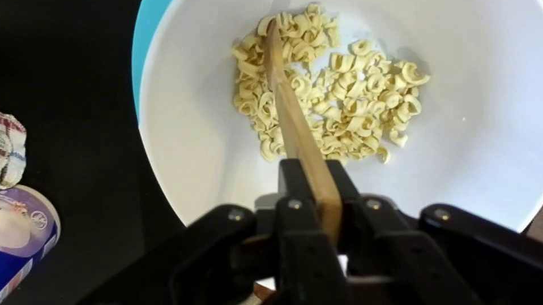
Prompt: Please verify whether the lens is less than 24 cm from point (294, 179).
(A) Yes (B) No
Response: A

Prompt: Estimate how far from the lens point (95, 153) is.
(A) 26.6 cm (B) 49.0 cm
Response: B

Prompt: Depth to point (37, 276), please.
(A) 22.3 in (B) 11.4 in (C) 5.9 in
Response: A

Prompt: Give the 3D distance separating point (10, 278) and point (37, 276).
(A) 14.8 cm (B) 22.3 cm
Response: A

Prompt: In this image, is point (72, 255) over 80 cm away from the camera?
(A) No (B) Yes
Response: A

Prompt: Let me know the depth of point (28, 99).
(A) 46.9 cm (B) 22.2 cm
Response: A

